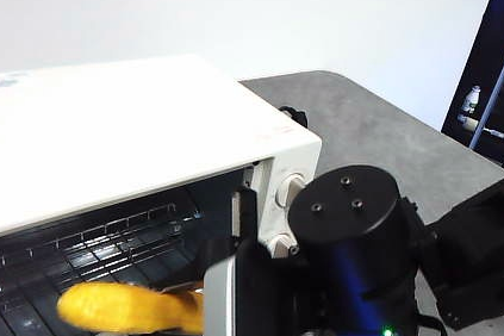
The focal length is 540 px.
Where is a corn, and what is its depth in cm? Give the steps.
Position in the image: (118, 310)
Edges: (129, 284), (129, 334)
Size in pixels = 334 - 284 = 50 px
Actual size ≈ 2.8 cm
Distance = focal length × actual size / size in pixels = 540 × 2.8 / 50 = 30.2 cm
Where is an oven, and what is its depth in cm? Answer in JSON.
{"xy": [82, 109], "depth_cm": 46.2}
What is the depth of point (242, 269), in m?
0.271
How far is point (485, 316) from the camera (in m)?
0.347
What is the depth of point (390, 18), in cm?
130.0
